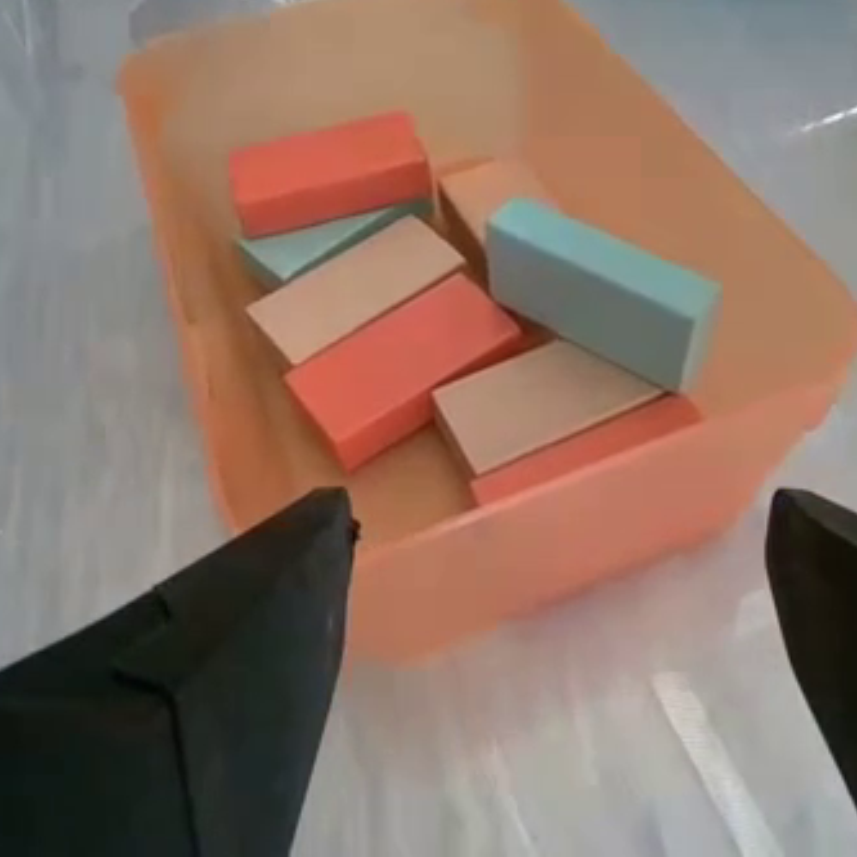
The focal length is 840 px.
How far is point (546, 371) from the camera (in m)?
0.218
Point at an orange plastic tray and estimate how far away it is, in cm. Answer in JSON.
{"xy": [456, 45], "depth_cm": 26.8}
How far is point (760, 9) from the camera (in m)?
0.357
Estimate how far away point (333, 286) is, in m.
0.243
